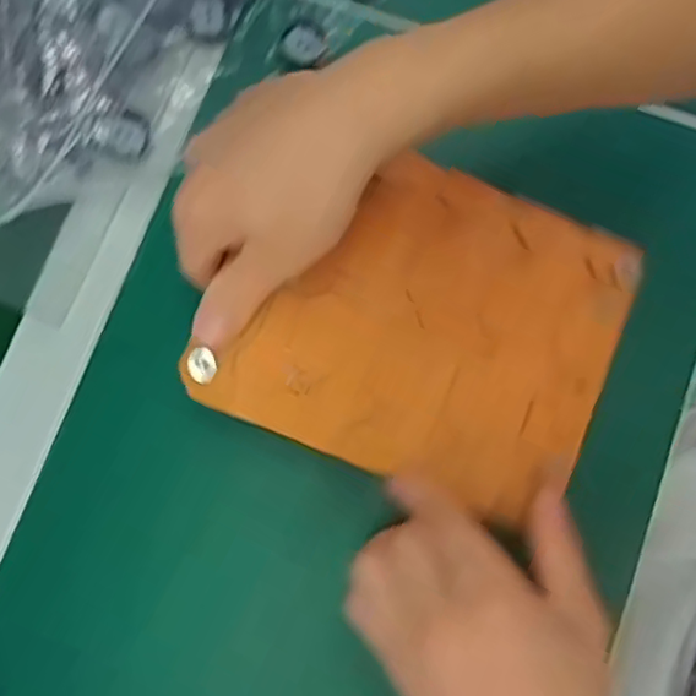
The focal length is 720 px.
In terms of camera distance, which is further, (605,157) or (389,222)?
(605,157)

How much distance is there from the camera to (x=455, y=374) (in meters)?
0.34

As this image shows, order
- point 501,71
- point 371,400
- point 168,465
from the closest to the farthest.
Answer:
1. point 501,71
2. point 371,400
3. point 168,465

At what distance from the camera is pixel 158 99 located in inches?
15.24

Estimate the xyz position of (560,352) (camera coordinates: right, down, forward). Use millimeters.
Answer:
(104, 2, 353)

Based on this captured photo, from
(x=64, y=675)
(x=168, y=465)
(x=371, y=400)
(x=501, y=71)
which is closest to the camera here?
(x=501, y=71)

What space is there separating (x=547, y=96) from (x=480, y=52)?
0.04 meters

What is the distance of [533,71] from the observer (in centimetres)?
27.1

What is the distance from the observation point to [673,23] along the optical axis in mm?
259

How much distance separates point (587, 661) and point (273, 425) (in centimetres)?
15.9

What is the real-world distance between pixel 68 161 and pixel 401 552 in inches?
9.63

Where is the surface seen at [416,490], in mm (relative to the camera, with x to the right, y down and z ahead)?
(31, 64, 325)

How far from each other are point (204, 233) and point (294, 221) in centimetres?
4.0

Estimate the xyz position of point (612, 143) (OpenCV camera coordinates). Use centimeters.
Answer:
(14.2, -11.0, 38.6)

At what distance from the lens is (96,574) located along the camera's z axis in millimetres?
420

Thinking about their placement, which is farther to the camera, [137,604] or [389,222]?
[137,604]

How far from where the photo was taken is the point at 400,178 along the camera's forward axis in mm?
347

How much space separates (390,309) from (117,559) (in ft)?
0.75

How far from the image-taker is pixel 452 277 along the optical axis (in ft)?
1.15

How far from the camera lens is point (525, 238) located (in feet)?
1.17

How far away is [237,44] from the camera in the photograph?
15.71 inches

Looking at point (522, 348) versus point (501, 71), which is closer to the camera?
point (501, 71)

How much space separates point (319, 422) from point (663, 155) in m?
0.23
